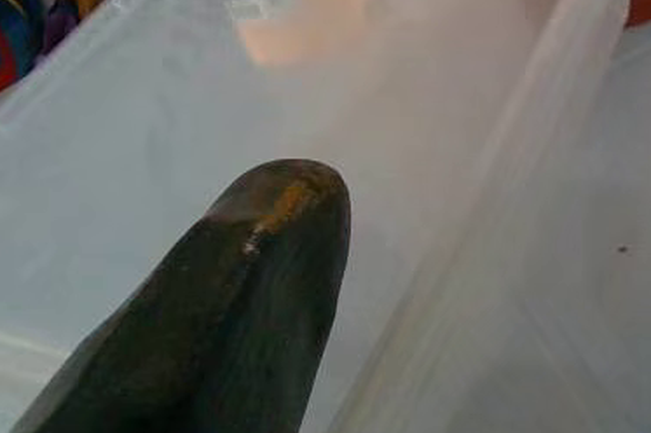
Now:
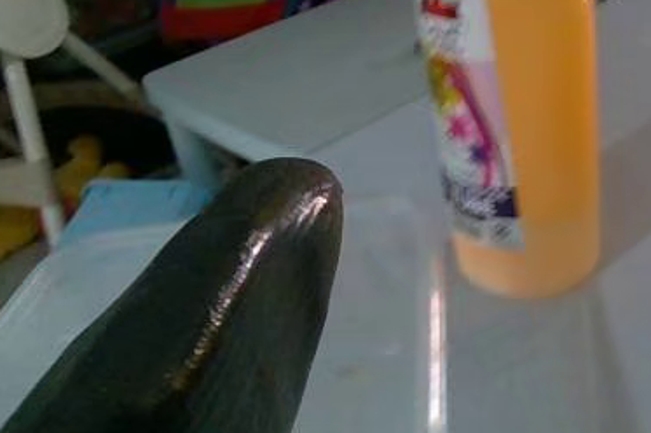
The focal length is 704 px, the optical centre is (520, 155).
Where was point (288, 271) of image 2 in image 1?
on the gripper
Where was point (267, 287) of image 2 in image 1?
on the gripper
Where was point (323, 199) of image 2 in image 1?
on the gripper
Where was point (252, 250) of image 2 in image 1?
on the gripper
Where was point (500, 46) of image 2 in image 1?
out of view
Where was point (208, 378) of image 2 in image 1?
on the gripper
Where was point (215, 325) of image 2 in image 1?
on the gripper
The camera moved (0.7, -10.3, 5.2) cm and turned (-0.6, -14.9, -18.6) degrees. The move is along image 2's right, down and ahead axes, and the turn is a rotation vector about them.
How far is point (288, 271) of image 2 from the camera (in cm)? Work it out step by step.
Match in image 1: it moves with the camera, so can't triangulate
Estimated depth ≈ 7.9 cm
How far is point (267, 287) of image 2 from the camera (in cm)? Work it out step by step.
Match in image 1: it moves with the camera, so can't triangulate
Estimated depth ≈ 7.3 cm
